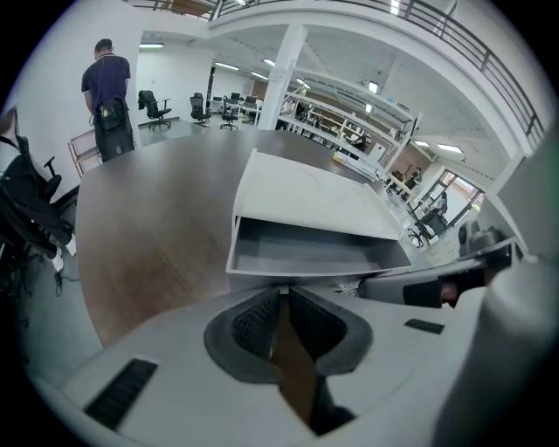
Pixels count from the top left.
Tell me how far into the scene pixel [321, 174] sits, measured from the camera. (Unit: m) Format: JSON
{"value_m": 0.207}
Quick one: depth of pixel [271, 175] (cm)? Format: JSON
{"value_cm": 15.8}
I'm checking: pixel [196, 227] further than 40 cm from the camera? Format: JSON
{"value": false}
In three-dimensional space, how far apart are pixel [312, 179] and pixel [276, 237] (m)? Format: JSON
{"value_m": 0.098}
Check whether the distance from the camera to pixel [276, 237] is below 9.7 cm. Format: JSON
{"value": false}
